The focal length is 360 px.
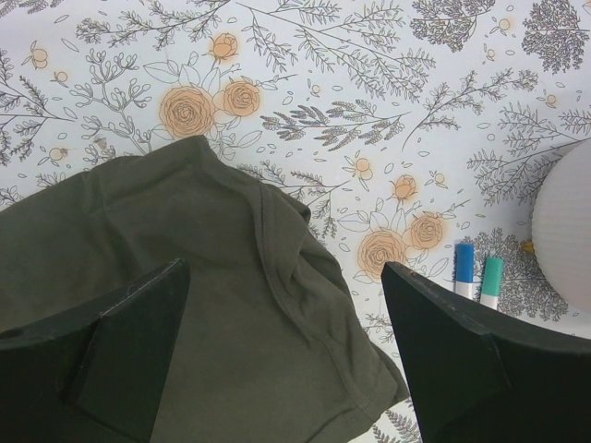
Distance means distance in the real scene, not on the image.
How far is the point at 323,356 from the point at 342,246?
8.2 cm

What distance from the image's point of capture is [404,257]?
0.28m

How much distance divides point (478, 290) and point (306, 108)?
0.661ft

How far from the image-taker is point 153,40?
0.26 m

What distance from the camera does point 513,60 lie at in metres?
0.29

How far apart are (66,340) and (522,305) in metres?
0.33

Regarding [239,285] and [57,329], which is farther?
[239,285]

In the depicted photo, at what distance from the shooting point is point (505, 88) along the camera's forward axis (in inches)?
11.39

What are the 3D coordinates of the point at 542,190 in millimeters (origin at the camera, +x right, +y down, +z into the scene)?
(192, -26, 271)

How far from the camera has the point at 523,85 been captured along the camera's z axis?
0.954 ft

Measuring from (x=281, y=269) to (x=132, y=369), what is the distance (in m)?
0.13

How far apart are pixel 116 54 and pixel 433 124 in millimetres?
242

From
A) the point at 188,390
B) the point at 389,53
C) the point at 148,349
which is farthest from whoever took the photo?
the point at 389,53

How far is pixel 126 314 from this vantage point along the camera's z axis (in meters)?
0.10

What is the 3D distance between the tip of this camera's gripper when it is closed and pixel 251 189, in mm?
94

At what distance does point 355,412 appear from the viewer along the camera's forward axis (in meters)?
0.25

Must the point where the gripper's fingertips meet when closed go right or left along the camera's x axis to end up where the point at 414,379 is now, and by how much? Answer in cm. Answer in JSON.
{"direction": "right", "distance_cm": 4.2}

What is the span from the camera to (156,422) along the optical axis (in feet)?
0.77

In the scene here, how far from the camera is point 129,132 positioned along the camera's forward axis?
0.851ft

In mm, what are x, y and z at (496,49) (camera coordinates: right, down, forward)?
(167, -141, 287)

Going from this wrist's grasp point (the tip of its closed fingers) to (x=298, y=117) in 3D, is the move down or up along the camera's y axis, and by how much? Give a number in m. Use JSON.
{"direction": "up", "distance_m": 0.099}

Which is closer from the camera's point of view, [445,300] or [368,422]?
[445,300]

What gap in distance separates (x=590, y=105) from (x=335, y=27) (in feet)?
0.73

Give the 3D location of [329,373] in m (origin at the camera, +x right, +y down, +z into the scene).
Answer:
(0.029, 0.106, 0.258)

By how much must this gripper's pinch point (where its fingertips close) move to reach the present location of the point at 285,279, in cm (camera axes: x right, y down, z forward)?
(0.0, 1.6, 7.7)

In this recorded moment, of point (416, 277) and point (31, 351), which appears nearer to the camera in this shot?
point (31, 351)

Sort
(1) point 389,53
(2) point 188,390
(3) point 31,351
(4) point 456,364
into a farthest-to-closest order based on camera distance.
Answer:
(1) point 389,53 → (2) point 188,390 → (4) point 456,364 → (3) point 31,351
